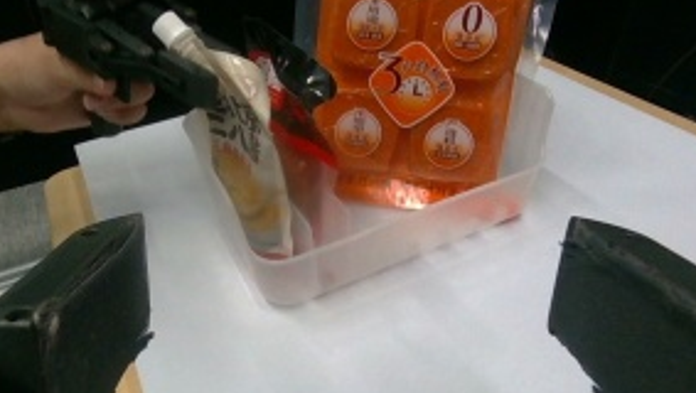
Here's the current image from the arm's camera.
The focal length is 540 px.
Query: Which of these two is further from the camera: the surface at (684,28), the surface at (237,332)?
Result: the surface at (684,28)
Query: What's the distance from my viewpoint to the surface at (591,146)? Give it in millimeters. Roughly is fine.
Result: ~494 mm
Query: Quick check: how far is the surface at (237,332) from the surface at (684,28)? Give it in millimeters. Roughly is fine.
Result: ~1508 mm
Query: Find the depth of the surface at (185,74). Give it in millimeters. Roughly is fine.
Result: ~305 mm
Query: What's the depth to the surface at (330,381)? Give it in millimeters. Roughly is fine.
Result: ~305 mm
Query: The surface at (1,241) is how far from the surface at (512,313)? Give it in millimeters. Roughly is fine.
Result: ~1510 mm
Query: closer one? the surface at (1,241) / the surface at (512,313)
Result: the surface at (512,313)
